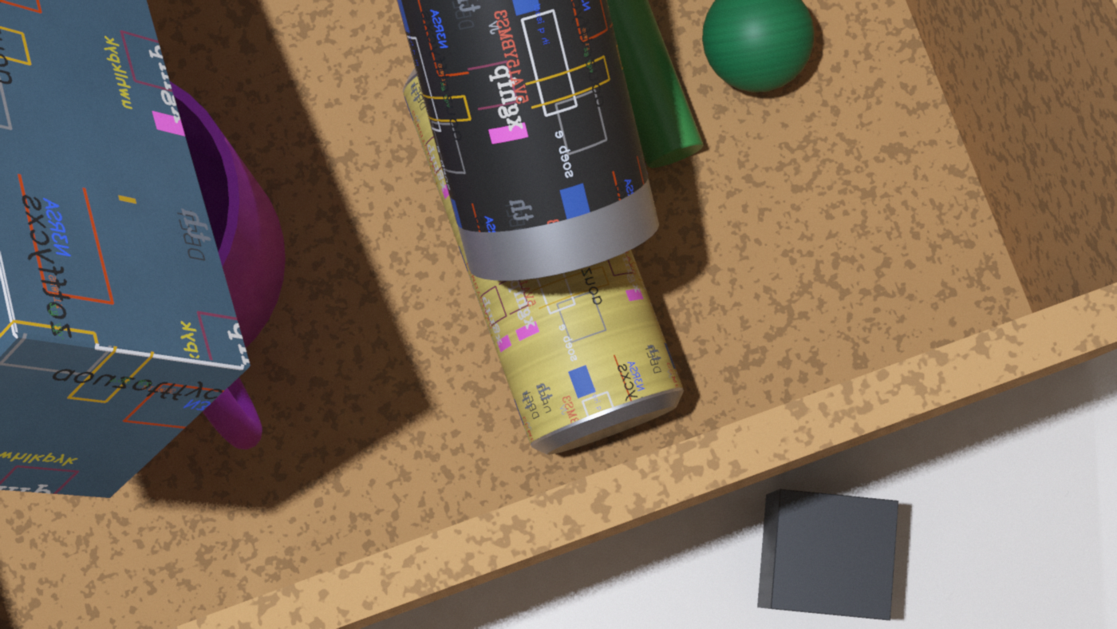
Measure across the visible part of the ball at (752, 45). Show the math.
Physical size ≈ 3.6 cm
Edges: (703, 45), (812, 45)
Size in the image = 812 − 703 = 109 px
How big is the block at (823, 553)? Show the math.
Physical size ≈ 4.3 cm
Edges: (762, 547), (893, 560)
Size in the image = √((893 − 762)² + (560 − 547)²) = 132 px
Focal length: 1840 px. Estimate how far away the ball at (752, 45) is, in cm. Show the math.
Distance from the camera = focal length × physical size ÷ size in the image = 1840 × 3.6 ÷ 109 = 60.8 cm
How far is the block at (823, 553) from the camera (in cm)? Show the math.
Distance from the camera = focal length × physical size ÷ size in the image = 1840 × 4.3 ÷ 132 = 59.9 cm
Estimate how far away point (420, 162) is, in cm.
63.9
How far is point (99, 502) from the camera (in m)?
0.622
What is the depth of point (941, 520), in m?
0.626
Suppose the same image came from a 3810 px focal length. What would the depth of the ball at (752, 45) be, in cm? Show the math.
Distance from the camera = focal length × physical size ÷ size in the image = 3810 × 3.6 ÷ 109 = 125.8 cm
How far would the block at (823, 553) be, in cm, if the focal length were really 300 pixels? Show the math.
Distance from the camera = focal length × physical size ÷ size in the image = 300 × 4.3 ÷ 132 = 9.8 cm
